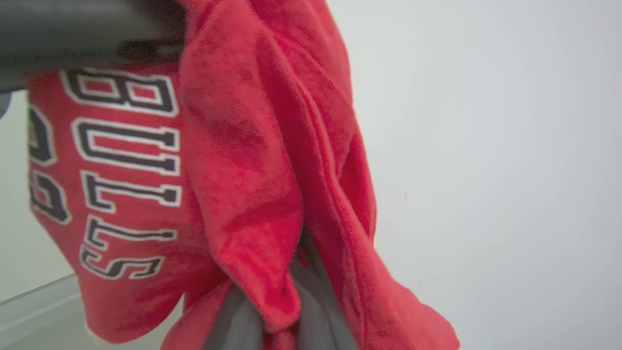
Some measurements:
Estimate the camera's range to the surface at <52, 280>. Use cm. The camera is 59.9 cm from the surface at <52, 280>.
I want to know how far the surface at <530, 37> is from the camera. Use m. Approximately 0.489 m.
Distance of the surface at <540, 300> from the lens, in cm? Roughly 53.4 cm.
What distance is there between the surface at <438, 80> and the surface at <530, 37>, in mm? About 138 mm, straight-line.
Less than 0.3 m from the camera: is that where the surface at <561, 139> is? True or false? false
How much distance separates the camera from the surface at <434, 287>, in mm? Around 646 mm.
